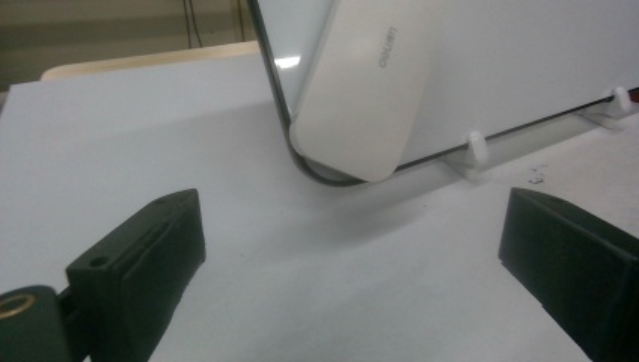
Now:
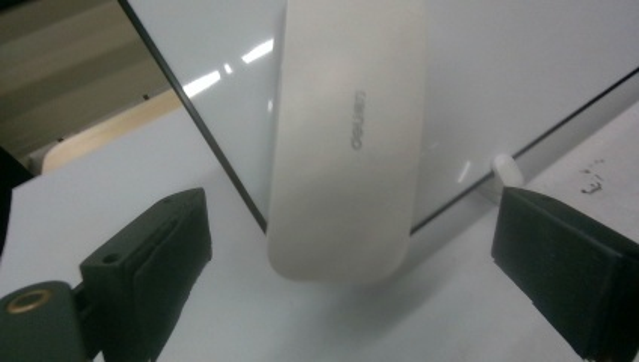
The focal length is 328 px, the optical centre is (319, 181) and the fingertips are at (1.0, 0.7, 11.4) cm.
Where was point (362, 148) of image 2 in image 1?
[386, 67]
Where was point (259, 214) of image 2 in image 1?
[287, 115]
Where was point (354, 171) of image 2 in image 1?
[373, 86]
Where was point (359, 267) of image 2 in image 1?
[359, 164]
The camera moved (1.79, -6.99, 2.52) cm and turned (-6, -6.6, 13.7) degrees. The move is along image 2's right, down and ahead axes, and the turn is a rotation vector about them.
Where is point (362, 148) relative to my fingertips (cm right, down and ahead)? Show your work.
Match in image 1: (386, 67)
Lens distortion: small
Without the rotation = (386, 67) rotated by (6, 6.6, -13.7) degrees = (394, 5)
Shift in y = 5 − 148 = -143 px
Pixels from centre = 5 − 181 = -176 px
Depth = (focal length × move down − pixels from centre × move ahead) / shift = (328 × (-6.99) − (-176) × 2.52) / (-143) = (-2292.72 − (-443.52)) / (-143) = -1849.2 / (-143) = 12.9 cm
Right of the camera = (x − centre x) × depth / focal length = (362 − 319) × 12.9 / 328 = 1.7 cm
Down from the camera = (y − centre y) × depth / focal length = (148 − 181) × 12.9 / 328 = -1.3 cm
Offset = (right, down, depth) − fingertips = (1.7, -1.3, 12.9) − (1.0, 0.7, 11.4) = (0.7, -2.0, 1.5) cm
Between the fingers? no
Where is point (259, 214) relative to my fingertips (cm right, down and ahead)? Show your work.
Match in image 1: (287, 115)
Lens distortion: small
Without the rotation = (287, 115) rotated by (6, 6.6, -13.7) degrees = (305, 85)
Shift in y = 85 − 214 = -129 px
Pixels from centre = 85 − 181 = -96 px
Depth = (focal length × move down − pixels from centre × move ahead) / shift = (328 × (-6.99) − (-96) × 2.52) / (-129) = (-2292.72 − (-241.92)) / (-129) = -2050.8 / (-129) = 15.9 cm
Right of the camera = (x − centre x) × depth / focal length = (259 − 319) × 15.9 / 328 = -2.9 cm
Down from the camera = (y − centre y) × depth / focal length = (214 − 181) × 15.9 / 328 = 1.6 cm
Offset = (right, down, depth) − fingertips = (-2.9, 1.6, 15.9) − (1.0, 0.7, 11.4) = (-3.9, 0.9, 4.5) cm
Between the fingers? no
